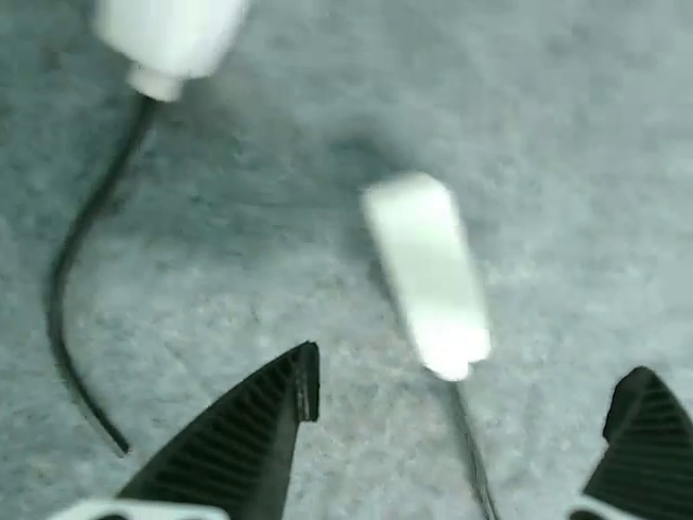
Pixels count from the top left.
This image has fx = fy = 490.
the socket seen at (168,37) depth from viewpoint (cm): 11.3
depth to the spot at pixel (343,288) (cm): 15.2
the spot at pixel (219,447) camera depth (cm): 8.7
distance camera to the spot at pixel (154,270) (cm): 15.0
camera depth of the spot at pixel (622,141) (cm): 14.2
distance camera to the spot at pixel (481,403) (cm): 16.4
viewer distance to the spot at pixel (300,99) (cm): 13.8
